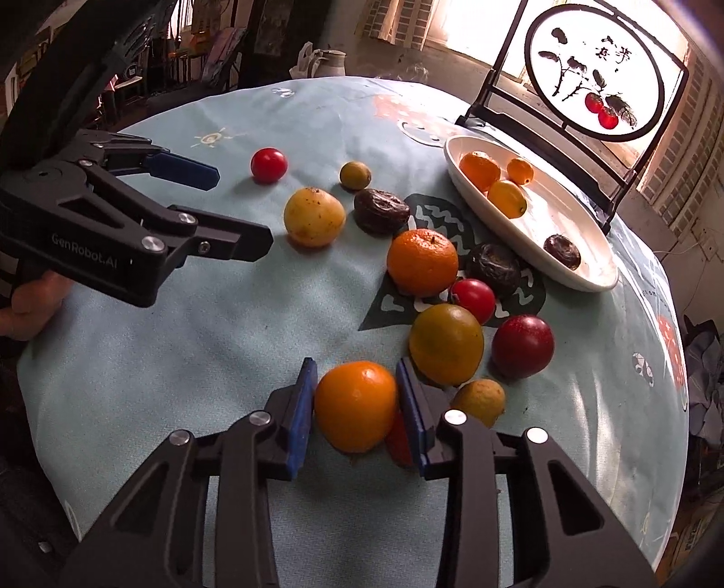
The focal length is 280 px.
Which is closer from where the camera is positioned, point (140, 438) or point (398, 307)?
point (140, 438)

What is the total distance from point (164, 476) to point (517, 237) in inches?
9.61

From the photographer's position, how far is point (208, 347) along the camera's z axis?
0.126 meters

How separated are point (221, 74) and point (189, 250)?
2.014 meters

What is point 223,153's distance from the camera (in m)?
0.227

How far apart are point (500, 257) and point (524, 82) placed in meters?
1.071

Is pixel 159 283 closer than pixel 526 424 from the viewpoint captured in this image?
Yes

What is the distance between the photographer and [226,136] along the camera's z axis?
0.246 m

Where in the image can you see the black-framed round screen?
(602, 73)

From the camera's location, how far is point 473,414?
117mm

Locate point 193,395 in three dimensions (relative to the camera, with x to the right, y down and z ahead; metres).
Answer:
(-0.078, 0.048, 0.109)

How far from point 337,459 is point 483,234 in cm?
21.3

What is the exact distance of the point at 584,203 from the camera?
0.432 meters

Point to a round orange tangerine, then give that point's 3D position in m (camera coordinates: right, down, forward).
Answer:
[355,405], at (-0.001, 0.041, 0.099)

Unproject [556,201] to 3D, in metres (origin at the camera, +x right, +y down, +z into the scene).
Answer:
(0.293, -0.137, 0.318)

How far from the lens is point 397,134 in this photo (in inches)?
12.56

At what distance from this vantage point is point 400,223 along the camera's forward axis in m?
0.192

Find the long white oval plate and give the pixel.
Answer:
[583, 271]

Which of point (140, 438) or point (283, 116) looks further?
point (283, 116)

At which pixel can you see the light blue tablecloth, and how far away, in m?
(180, 362), 0.116 m

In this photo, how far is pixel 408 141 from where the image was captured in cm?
31.3
